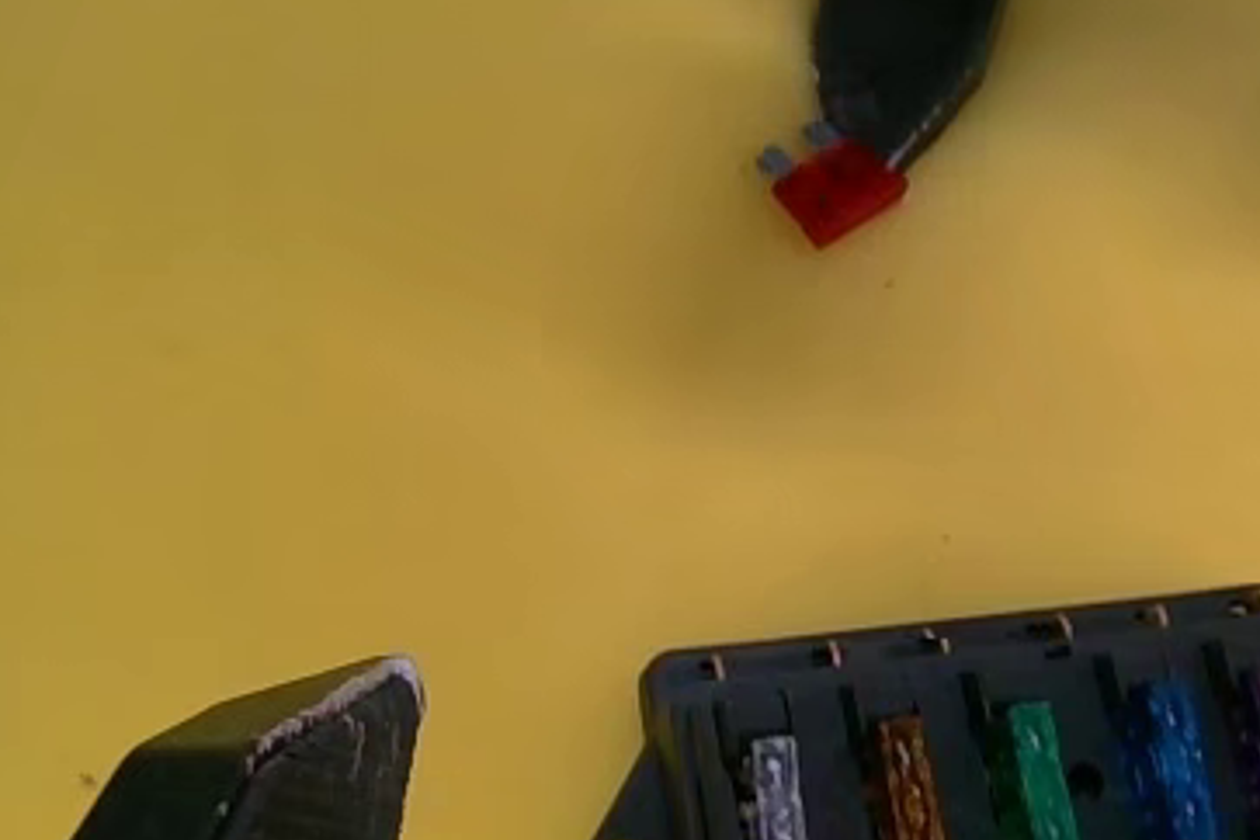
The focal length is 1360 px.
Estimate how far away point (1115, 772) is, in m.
0.167
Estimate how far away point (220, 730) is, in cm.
8.0
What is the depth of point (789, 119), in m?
0.212
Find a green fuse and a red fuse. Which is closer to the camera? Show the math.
Green fuse: pixel (1029, 765), depth ≈ 16.1 cm
Red fuse: pixel (845, 185), depth ≈ 20.8 cm
Depths: 16.1 < 20.8
Answer: green fuse
